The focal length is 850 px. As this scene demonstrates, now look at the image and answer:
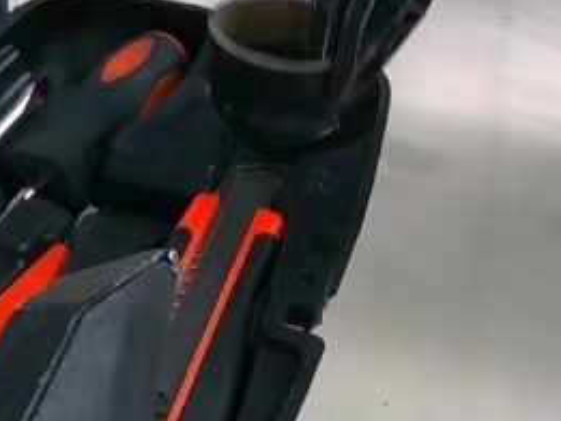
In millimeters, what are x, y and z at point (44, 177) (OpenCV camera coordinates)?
(-69, -10, 261)

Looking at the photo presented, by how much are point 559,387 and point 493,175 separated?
98 mm

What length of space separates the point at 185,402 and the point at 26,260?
2.45 inches

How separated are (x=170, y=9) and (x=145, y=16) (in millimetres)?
11

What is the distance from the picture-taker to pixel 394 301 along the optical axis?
0.867ft

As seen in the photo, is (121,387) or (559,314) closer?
(121,387)

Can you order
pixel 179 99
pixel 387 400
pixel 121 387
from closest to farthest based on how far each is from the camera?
1. pixel 121 387
2. pixel 387 400
3. pixel 179 99

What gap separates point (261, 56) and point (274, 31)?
3.0 cm

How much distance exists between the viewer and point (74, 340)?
2.99 inches

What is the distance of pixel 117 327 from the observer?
8.5 cm

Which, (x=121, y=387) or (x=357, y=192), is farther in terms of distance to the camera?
(x=357, y=192)

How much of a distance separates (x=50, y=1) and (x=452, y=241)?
6.68 inches

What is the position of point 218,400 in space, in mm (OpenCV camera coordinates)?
(-15, 47, 212)

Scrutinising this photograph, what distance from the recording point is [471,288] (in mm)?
272

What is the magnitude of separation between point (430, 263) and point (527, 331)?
39mm

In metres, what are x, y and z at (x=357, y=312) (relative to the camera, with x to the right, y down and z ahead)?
(0.024, 0.031, 0.260)

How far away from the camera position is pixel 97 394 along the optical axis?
0.079 meters

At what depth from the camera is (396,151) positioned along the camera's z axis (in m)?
0.321

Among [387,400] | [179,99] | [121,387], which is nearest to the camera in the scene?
[121,387]

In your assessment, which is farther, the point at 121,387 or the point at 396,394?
the point at 396,394

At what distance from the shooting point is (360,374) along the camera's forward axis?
243mm

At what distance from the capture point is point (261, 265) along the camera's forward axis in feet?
0.800

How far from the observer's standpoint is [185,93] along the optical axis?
0.980 feet
